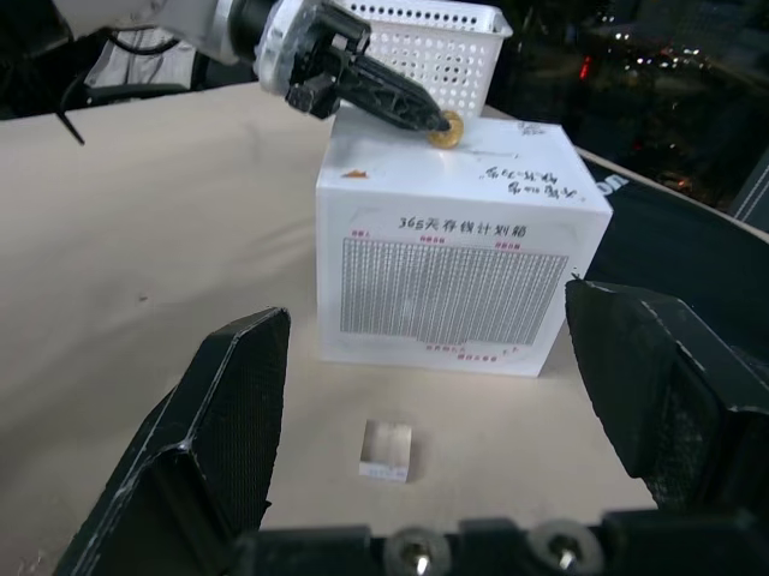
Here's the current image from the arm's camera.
[request] The box at (449, 249) — how wide is it in reality? Tell me briefly.
[reply] The real-world width of the box at (449, 249) is close to 6.4 inches.
